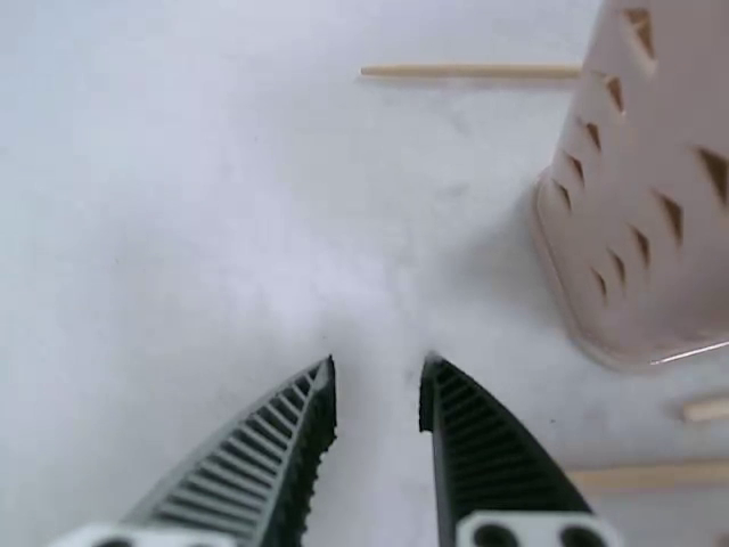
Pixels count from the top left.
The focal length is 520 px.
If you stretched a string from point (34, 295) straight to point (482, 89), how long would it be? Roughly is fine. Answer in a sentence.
Point (34, 295) and point (482, 89) are 19 cm apart.

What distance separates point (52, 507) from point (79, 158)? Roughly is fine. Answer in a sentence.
In the real scene, point (52, 507) and point (79, 158) are separated by 13 cm, point to point.

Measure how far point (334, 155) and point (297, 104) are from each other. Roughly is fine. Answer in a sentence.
The direct distance between point (334, 155) and point (297, 104) works out to 3 cm.

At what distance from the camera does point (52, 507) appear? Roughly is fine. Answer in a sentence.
Point (52, 507) sits 18 cm from the camera.

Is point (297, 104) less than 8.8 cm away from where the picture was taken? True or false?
false

